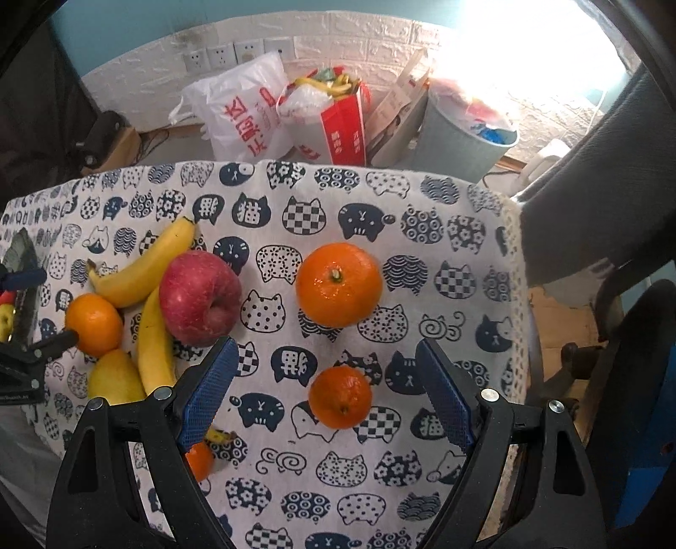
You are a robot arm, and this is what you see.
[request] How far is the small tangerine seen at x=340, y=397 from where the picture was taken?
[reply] about 16.1 cm
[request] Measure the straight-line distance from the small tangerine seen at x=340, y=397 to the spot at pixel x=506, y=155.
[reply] about 96.2 cm
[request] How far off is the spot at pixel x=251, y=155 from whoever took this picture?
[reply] about 63.3 cm
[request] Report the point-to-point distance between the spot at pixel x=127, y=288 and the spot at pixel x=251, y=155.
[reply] about 55.0 cm
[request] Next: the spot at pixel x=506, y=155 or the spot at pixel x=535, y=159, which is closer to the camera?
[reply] the spot at pixel x=535, y=159
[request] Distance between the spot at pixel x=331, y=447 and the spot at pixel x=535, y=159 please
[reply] about 86.1 cm
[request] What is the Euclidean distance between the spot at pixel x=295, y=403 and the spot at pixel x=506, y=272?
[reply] about 22.4 cm
